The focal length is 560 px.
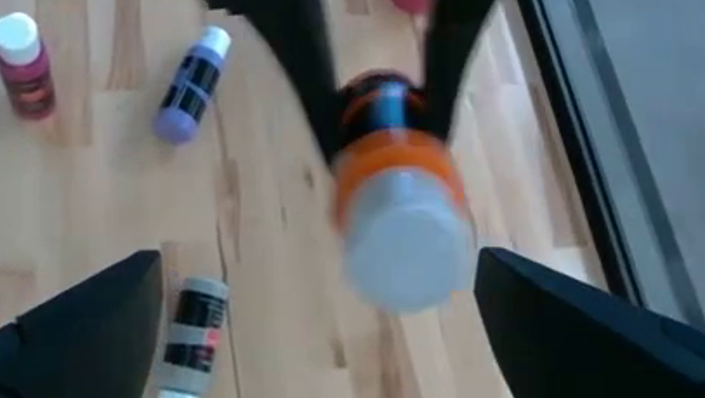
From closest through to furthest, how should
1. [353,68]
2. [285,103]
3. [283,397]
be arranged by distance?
1. [283,397]
2. [285,103]
3. [353,68]

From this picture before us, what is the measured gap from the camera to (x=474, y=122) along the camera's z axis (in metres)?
0.566

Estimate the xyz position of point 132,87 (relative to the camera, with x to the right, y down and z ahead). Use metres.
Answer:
(-0.180, -0.091, 0.443)

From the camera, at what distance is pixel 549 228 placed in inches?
22.05

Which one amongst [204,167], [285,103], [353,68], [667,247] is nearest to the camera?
[204,167]

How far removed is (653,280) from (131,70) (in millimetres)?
1697

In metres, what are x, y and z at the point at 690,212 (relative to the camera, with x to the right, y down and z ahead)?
(1.036, 0.040, 1.890)

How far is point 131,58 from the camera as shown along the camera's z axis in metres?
0.450

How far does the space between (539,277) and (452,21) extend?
0.314ft

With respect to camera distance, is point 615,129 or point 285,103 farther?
point 615,129

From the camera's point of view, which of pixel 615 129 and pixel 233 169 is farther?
pixel 615 129

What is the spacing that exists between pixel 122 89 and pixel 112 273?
393 millimetres

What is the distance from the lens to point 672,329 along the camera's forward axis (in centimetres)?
7.8

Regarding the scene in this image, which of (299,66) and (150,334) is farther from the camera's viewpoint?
(299,66)

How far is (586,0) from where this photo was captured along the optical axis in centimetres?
203.1

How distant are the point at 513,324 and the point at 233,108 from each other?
40.7 centimetres

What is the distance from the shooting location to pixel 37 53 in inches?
13.32

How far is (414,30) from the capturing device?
57.3 cm

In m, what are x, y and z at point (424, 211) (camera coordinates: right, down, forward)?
(0.015, 0.002, 0.126)

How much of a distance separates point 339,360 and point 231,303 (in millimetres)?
95

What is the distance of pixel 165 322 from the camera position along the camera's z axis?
15.74 inches

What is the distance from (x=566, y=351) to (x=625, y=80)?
2120mm

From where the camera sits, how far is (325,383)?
434mm
